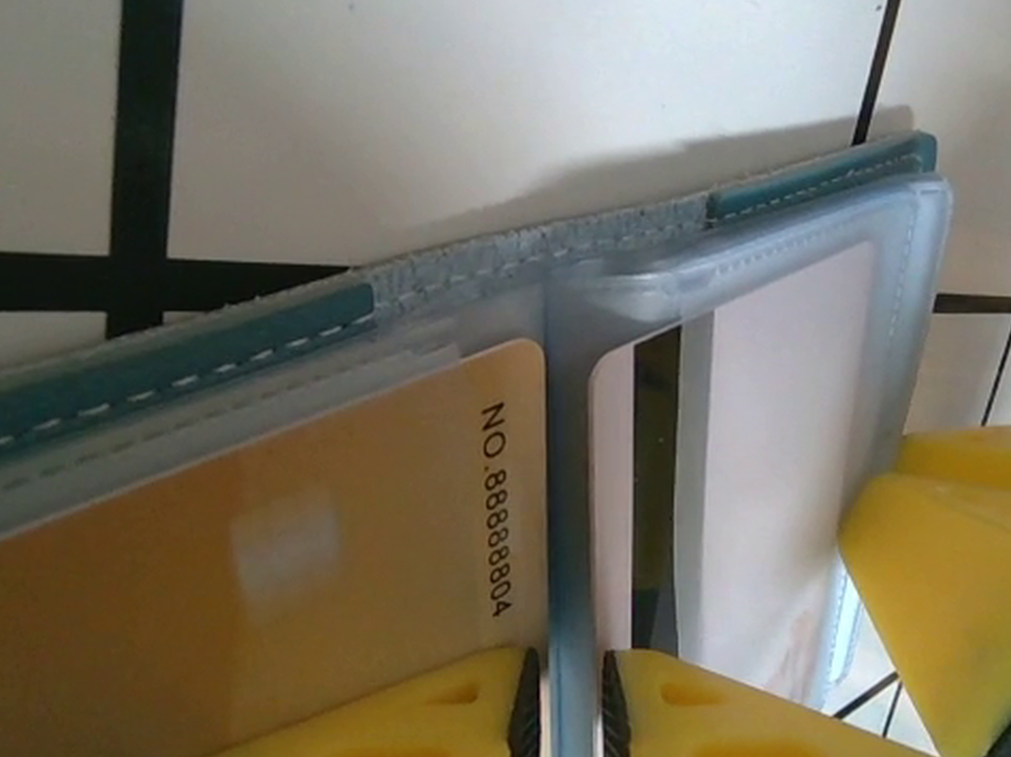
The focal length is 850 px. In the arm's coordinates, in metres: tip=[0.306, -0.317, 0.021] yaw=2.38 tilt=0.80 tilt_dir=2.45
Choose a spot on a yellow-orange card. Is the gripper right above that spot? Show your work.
Yellow-orange card: pixel (246, 591)
Going straight down, the gripper lands at: (571, 687)
Offset right in the picture: about -0.032 m
Offset up in the picture: about 0.028 m
Picture right, in the arm's axes = (cos(yaw), sin(yaw)) = (cos(2.38), sin(2.38)) = (-0.724, 0.690)
Picture up, in the arm's axes = (-sin(yaw), cos(yaw)) = (-0.690, -0.724)
Move = offset right * picture right + offset up * picture up = -0.032 * (-0.724, 0.690) + 0.028 * (-0.690, -0.724) = (0.004, -0.042) m
Target = tip + move = (0.306, -0.317) + (0.004, -0.042) = (0.310, -0.359) m
Length of the move = sqrt(0.004^2 + (-0.042)^2) = 0.042 m
Lined up (within 0.02 m)? 0.042 >= 0.02, so no
